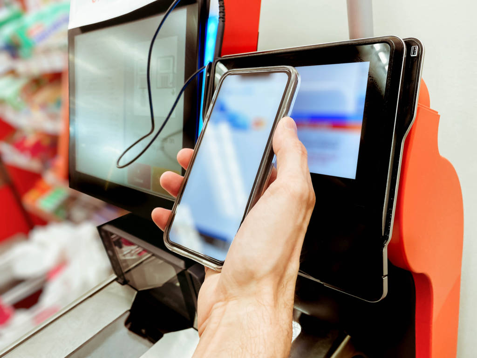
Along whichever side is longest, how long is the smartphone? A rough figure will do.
15 centimeters.
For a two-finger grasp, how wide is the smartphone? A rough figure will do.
6 centimeters.
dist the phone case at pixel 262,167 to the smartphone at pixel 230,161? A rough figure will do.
3 centimeters.
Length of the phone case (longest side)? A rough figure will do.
15 centimeters.
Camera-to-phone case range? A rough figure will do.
23 centimeters.
